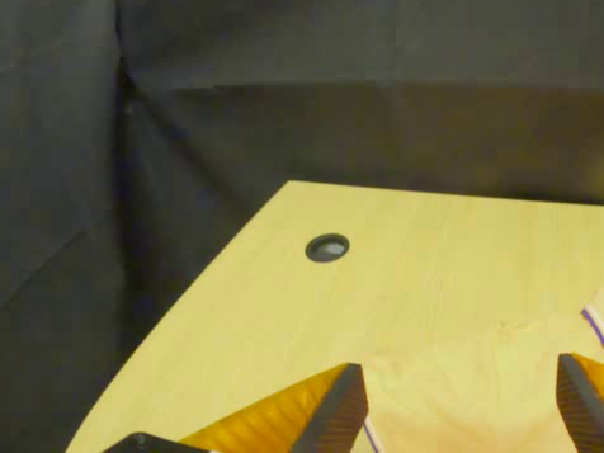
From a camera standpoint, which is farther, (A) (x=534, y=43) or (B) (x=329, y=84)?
(B) (x=329, y=84)

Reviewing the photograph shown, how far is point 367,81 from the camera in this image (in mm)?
515

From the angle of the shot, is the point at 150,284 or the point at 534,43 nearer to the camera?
the point at 534,43

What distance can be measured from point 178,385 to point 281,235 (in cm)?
27.1

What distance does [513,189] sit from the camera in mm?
502

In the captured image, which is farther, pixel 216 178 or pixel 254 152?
pixel 216 178

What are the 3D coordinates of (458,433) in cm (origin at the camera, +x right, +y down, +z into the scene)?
(10.1, 18.4, 25.9)

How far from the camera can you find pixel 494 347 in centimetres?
31.9

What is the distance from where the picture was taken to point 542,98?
403mm

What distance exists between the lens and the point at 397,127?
0.536m

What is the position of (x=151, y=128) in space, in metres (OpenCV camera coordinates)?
(-0.346, -0.222, 0.833)

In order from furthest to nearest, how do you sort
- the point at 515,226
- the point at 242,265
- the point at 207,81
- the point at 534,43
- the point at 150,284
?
the point at 150,284
the point at 207,81
the point at 242,265
the point at 515,226
the point at 534,43

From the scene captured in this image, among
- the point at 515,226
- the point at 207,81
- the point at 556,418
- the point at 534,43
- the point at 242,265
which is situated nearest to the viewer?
the point at 556,418

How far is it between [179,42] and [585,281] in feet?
2.485

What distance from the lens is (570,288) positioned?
355mm

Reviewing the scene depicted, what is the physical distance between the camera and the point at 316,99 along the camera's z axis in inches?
22.69

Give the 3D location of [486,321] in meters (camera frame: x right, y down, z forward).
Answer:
(0.174, 0.111, 0.361)

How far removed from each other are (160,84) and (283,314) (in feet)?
1.854

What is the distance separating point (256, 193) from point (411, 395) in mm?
549

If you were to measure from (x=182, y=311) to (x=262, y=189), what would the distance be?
34.6 centimetres

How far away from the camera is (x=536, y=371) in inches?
11.06

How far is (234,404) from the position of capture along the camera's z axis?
36.1 cm

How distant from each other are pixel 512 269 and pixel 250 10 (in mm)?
558
